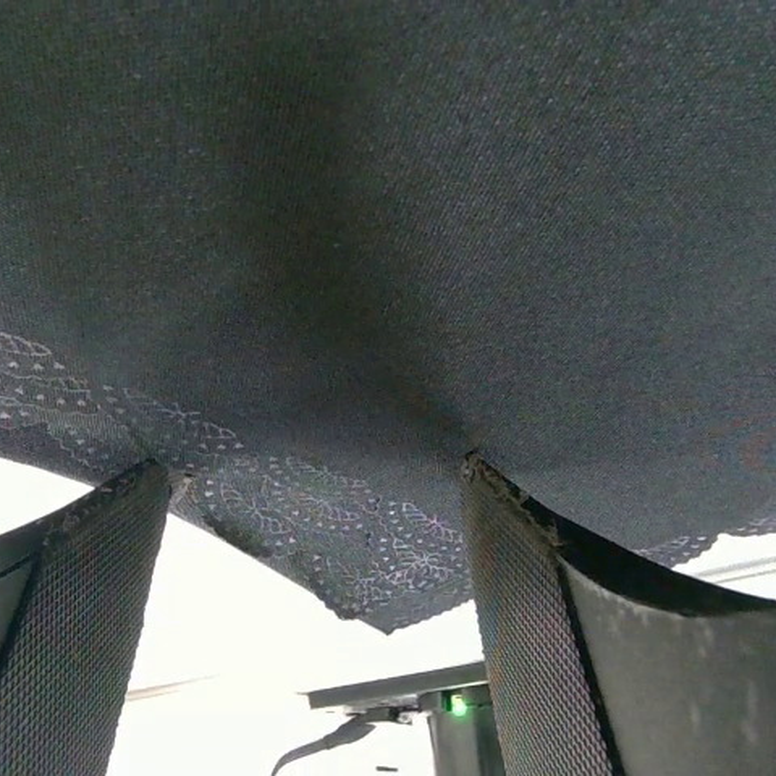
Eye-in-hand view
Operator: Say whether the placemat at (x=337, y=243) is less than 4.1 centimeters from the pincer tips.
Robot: No.
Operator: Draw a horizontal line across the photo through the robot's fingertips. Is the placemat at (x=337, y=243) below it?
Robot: No.
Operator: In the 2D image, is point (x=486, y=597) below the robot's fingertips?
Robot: Yes.
